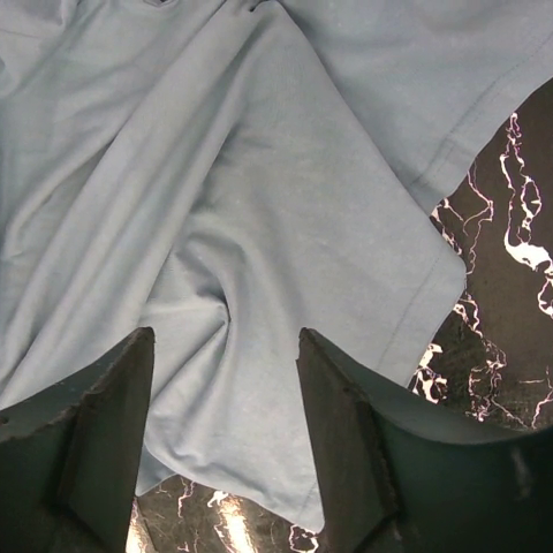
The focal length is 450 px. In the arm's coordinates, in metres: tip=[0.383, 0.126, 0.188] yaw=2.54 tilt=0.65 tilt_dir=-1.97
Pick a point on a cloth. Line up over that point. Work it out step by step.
Cloth: at (216, 173)
Where the gripper would land: (264, 251)
Offset right in the image ≈ -0.034 m
Offset up in the image ≈ 0.054 m
Image right, in the arm's axes = (cos(yaw), sin(yaw)) = (cos(2.54), sin(2.54)) = (-0.824, 0.566)
Image up, in the arm's axes = (-sin(yaw), cos(yaw)) = (-0.566, -0.824)
Move = offset right × image right + offset up × image up = -0.034 × (-0.824, 0.566) + 0.054 × (-0.566, -0.824) = (-0.003, -0.064) m
New position = tip + move = (0.383, 0.126) + (-0.003, -0.064) = (0.380, 0.062) m
Distance to move = √((-0.003)² + (-0.064)²) = 0.064 m
Lined up before the move (within 0.02 m)? 0.064 ≥ 0.02, so no
